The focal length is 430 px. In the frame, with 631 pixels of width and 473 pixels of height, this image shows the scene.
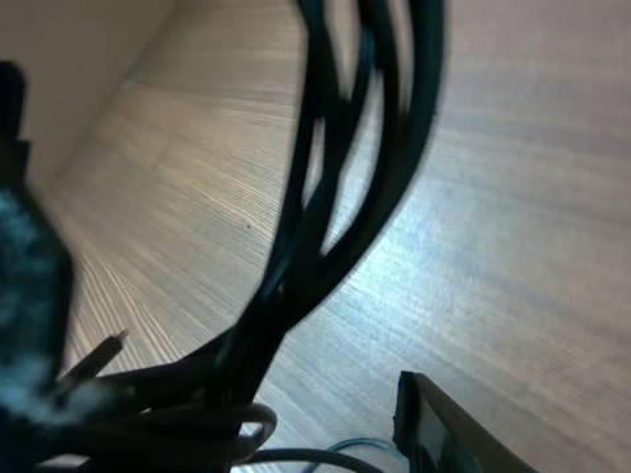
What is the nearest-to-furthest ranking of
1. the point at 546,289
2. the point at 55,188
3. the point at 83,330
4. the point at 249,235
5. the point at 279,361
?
the point at 546,289 < the point at 279,361 < the point at 249,235 < the point at 83,330 < the point at 55,188

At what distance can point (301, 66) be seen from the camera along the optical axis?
453mm

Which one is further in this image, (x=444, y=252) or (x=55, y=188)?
(x=55, y=188)

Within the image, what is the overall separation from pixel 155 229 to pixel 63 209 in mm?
253

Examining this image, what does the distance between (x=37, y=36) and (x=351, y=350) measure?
0.65 m

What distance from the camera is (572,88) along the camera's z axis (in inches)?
11.04

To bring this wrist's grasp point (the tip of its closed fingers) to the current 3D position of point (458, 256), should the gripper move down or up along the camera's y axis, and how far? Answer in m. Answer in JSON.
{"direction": "up", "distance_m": 0.021}

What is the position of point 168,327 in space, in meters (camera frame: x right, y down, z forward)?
(-0.135, 0.084, 0.392)

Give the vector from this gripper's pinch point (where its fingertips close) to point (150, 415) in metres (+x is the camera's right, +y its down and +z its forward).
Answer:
(-0.027, -0.005, -0.024)

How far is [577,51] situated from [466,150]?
0.322 feet

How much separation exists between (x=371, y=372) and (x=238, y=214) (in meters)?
0.20

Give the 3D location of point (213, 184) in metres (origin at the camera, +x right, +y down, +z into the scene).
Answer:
(-0.107, -0.054, 0.447)

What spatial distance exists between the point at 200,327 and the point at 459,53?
1.038 feet

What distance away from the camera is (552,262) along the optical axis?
0.24m

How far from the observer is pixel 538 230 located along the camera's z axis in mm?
255

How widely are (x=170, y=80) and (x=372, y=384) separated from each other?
0.53 m

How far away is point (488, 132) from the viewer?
0.987 ft

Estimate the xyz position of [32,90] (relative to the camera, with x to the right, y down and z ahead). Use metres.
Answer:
(-0.424, -0.219, 0.628)

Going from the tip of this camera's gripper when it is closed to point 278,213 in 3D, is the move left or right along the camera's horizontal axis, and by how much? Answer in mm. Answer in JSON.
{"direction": "left", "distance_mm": 32}

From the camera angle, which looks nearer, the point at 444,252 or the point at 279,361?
the point at 444,252

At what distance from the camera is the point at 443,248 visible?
282 millimetres

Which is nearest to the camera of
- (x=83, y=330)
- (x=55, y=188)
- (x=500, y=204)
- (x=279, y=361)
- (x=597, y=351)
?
(x=597, y=351)

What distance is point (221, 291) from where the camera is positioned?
375 millimetres

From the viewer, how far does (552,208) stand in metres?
0.26

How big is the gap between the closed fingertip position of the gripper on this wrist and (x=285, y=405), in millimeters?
218

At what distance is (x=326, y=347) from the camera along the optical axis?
29.7 centimetres

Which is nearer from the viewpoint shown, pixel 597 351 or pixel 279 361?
pixel 597 351
